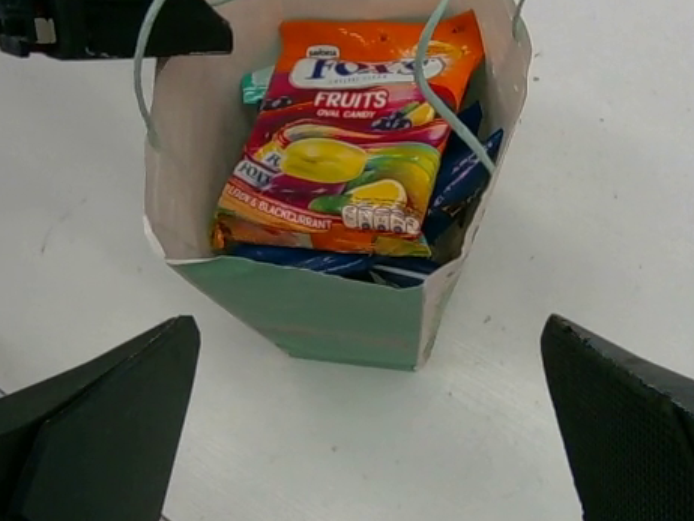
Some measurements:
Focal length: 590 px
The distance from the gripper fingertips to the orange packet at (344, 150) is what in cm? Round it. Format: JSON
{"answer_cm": 18}
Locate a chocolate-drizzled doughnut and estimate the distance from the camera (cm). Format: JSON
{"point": null, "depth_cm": null}
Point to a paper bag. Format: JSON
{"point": [314, 310]}
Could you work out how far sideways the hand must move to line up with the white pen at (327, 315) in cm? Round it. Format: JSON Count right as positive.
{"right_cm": null}
